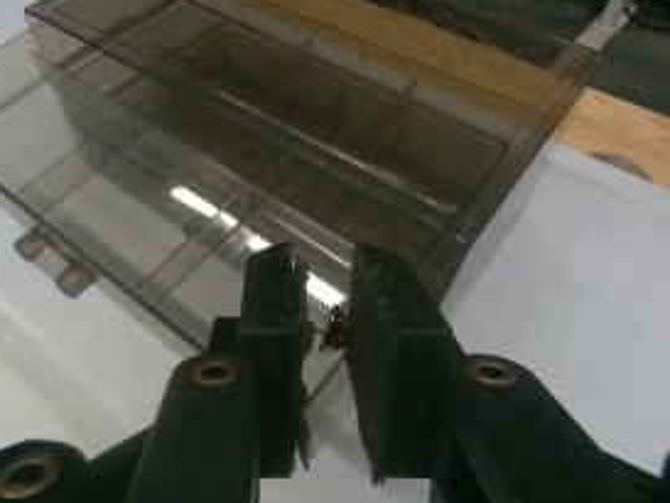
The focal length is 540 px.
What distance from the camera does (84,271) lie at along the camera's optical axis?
181 millimetres

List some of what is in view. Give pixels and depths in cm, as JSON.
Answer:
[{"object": "smoky plastic drawer organiser", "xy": [241, 177], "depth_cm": 21.1}]

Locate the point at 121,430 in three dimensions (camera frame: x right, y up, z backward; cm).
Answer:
(-9.8, -8.2, -23.2)

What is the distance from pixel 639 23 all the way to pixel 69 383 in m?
1.893

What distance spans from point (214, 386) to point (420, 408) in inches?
1.19

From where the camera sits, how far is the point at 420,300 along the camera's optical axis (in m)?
0.085

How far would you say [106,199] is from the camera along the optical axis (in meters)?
0.311

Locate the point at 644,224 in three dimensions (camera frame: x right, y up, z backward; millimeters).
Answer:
(175, 15, -329)

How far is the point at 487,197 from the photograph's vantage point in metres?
0.188

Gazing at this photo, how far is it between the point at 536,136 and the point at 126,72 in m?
0.172

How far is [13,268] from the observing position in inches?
10.92

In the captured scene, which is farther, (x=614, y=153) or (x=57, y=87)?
(x=614, y=153)

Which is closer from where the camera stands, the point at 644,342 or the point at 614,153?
the point at 644,342

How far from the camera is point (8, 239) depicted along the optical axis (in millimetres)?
289

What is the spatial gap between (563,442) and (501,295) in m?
0.240

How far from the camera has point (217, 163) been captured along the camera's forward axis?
0.215 metres

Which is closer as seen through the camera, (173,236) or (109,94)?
(109,94)

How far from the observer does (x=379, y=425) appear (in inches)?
3.14
